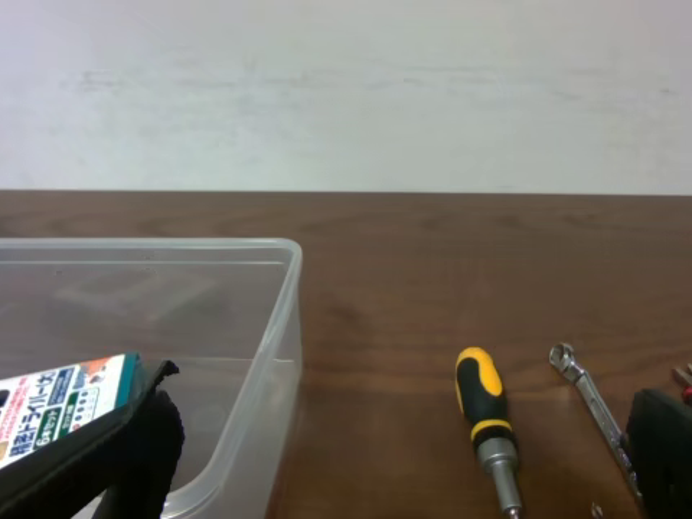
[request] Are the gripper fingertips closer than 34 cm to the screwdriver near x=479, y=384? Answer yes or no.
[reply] Yes.
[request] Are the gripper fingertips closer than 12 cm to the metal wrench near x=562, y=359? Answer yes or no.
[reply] No.
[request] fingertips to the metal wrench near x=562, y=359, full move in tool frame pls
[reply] Right by 11.7 cm, down by 13.7 cm and forward by 20.7 cm.
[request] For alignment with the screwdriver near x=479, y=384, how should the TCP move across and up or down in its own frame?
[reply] Right by 4.8 cm and down by 12.0 cm.
